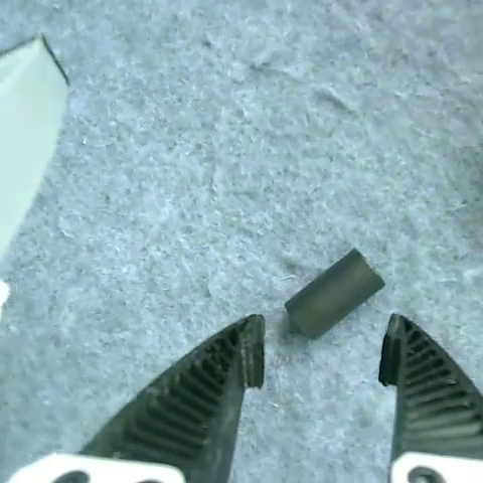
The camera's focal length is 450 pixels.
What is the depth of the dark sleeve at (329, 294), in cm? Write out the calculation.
Real span ≈ 1.7 cm
Edges: (317, 278), (346, 315)
Span in the image = √((346 − 317)² + (315 − 278)²) = 47 px
Depth = focal length × real span ÷ span in the image = 450 × 1.7 ÷ 47 = 16.3 cm
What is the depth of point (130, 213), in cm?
19.3
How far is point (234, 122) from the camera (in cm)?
19.3
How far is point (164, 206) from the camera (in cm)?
19.1
